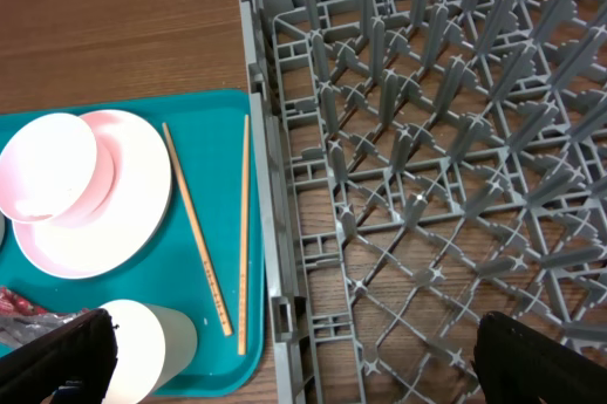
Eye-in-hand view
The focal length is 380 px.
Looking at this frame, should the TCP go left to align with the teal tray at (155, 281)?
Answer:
Yep.
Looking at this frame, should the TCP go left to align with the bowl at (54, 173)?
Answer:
Yep.
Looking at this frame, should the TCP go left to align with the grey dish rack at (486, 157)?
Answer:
Nope.
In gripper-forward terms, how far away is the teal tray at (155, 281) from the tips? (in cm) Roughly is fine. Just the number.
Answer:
23
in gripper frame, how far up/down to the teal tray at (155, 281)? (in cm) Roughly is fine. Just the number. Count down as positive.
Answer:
17
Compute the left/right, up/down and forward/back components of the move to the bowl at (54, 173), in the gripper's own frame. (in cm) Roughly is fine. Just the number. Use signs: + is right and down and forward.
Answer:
[-28, 9, 33]
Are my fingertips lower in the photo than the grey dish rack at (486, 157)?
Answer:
Yep.
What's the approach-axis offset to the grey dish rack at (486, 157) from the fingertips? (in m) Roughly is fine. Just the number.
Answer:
0.26
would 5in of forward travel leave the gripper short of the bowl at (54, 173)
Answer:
Yep.
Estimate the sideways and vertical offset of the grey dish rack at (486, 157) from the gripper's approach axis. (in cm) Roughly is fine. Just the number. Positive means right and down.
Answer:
[17, 4]
